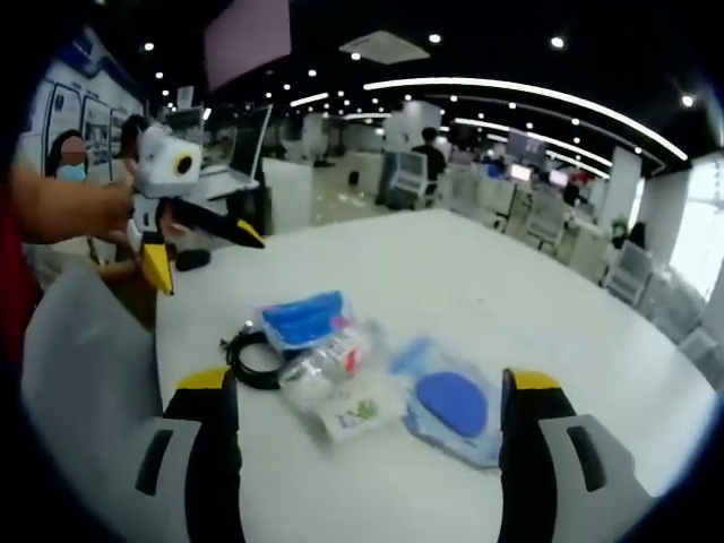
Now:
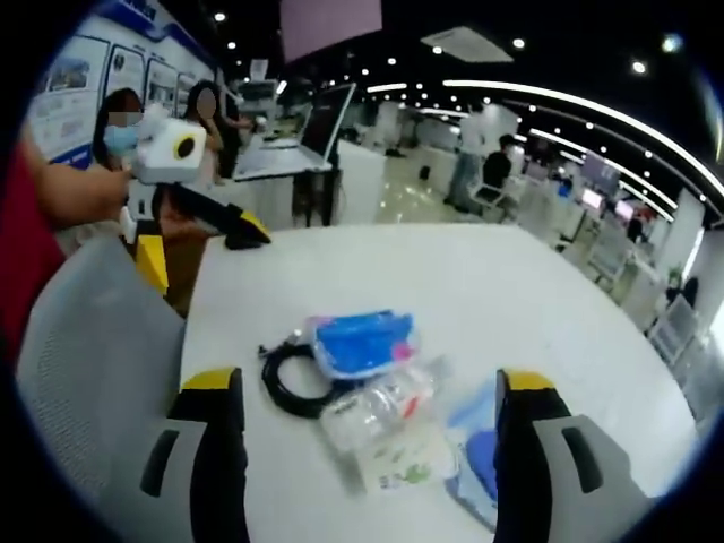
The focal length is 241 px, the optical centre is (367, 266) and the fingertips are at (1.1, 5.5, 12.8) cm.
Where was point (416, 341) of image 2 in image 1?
[349, 311]
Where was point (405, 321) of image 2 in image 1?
[336, 296]
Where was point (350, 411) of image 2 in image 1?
[303, 374]
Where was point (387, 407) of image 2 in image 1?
[331, 362]
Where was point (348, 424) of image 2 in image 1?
[304, 385]
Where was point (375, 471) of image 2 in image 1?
[330, 413]
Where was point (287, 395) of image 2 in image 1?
[250, 373]
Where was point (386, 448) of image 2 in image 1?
[335, 393]
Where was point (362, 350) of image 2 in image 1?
[305, 324]
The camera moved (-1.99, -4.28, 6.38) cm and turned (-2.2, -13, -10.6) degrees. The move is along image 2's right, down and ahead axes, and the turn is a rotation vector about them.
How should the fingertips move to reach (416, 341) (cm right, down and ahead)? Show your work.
In image 1: (349, 311)
Lens distortion: small
Without the rotation = (349, 311) rotated by (2.2, 13, 10.6) degrees = (396, 303)
Shift in y = 303 − 341 = -38 px
Pixels from centre = 303 − 266 = 37 px
Depth = (focal length × move down − pixels from centre × move ahead) / shift = (241 × (-4.28) − 37 × 6.38) / (-38) = (-1031.48 − 236.06) / (-38) = -1267.54 / (-38) = 33.4 cm
Right of the camera ≈ 7.2 cm
Down from the camera ≈ 10.9 cm
From the fingertips = (right, down, depth) − fingertips = (7.2, 10.9, 33.4) − (1.1, 5.5, 12.8) = (6.1, 5.4, 20.6) cm
Is that point where the fingertips would close? no
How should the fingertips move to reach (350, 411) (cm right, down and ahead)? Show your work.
In image 1: (303, 374)
Lens distortion: too large to triangulate
Depth ≈ 21.2 cm
Right of the camera ≈ -1.7 cm
Down from the camera ≈ 14.6 cm
From the fingertips = (right, down, depth) − fingertips = (-1.7, 14.6, 21.2) − (1.1, 5.5, 12.8) = (-2.8, 9.1, 8.4) cm
Is that point where the fingertips would close? no
